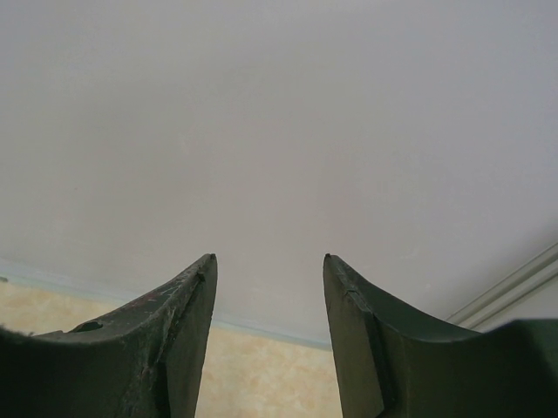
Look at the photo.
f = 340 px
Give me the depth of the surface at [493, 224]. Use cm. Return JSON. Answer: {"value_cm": 47.1}
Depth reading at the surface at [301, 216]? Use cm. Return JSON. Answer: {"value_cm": 45.8}
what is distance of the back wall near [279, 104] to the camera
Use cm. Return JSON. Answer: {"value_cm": 35.4}
